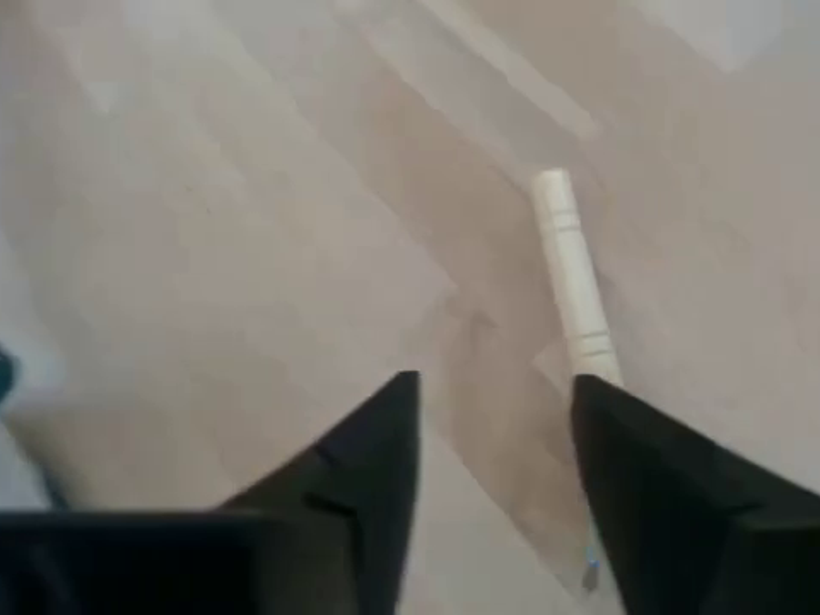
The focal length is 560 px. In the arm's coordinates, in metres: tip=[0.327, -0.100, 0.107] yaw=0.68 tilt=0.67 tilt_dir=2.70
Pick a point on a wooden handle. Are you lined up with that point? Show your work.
Wooden handle: pixel (591, 349)
Spot straight below the gripper: (574, 416)
Error right in the image: about 0.008 m
Error up in the image: about 0.026 m
Image right, in the arm's axes = (cos(yaw), sin(yaw)) = (cos(0.68), sin(0.68)) = (0.778, 0.629)
Image up, in the arm's axes = (-sin(yaw), cos(yaw)) = (-0.629, 0.778)
Move = error right * image right + error up * image up = 0.008 * (0.778, 0.629) + 0.026 * (-0.629, 0.778) = (-0.010, 0.025) m
Target = tip + move = (0.327, -0.100) + (-0.010, 0.025) = (0.317, -0.075) m
Distance to move = sqrt((-0.010)^2 + 0.025^2) = 0.027 m
Lined up (within 0.02 m)? 0.027 >= 0.02, so no
